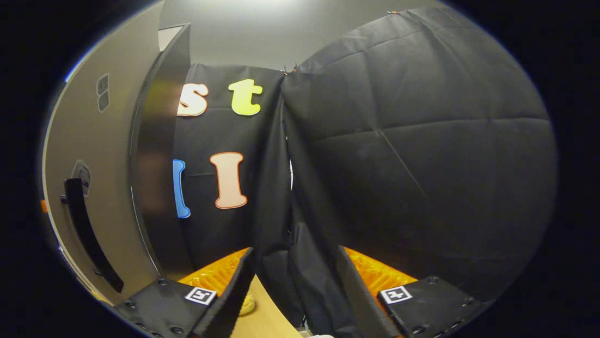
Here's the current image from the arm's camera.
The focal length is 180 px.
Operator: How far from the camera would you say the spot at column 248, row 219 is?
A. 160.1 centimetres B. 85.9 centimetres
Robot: B
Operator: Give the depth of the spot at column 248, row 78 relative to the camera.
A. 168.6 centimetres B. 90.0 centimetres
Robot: B
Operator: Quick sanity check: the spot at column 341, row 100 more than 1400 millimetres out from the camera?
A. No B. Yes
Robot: A
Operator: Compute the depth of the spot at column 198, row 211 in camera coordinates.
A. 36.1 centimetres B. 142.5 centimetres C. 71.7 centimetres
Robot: C
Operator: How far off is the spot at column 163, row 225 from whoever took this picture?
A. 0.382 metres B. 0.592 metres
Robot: A
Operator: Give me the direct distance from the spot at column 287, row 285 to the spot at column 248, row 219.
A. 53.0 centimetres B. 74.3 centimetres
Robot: A
